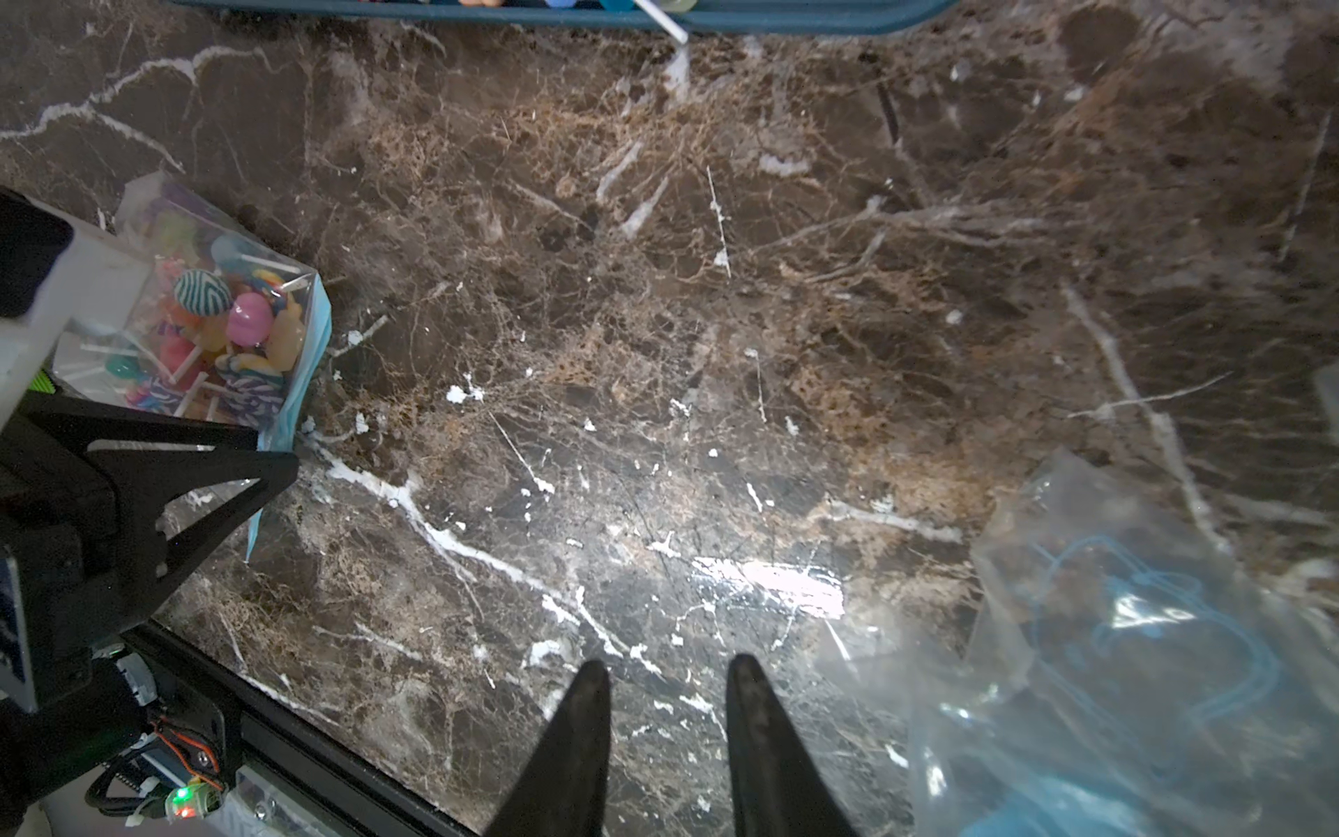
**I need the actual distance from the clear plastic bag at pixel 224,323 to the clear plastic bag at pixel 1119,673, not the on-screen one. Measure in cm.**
37 cm

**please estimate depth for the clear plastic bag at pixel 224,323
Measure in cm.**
22 cm

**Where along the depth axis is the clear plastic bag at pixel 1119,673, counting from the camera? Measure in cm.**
14 cm

